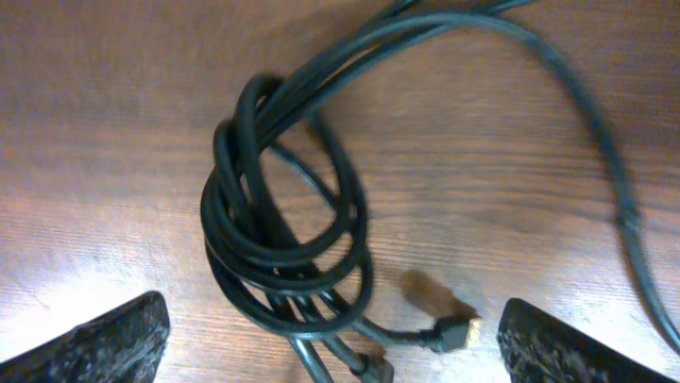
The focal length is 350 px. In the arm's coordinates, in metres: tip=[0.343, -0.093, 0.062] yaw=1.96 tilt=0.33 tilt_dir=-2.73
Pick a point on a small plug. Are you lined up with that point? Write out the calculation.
Small plug: pixel (374, 366)
Going straight down, the gripper lands at: (339, 246)
Error right in the image ≈ 0.017 m
Error up in the image ≈ -0.057 m
Image right, in the arm's axes = (cos(yaw), sin(yaw)) = (cos(1.96), sin(1.96)) = (-0.379, 0.925)
Image up, in the arm's axes = (-sin(yaw), cos(yaw)) = (-0.925, -0.379)
Move = error right · image right + error up · image up = 0.017 · (-0.379, 0.925) + (-0.057) · (-0.925, -0.379) = (0.046, 0.037) m
Goal = tip + move = (0.343, -0.093) + (0.046, 0.037) = (0.389, -0.056) m
Distance to move = √(0.046² + 0.037²) = 0.059 m
Lined up (within 0.02 m)? 0.059 ≥ 0.02, so no
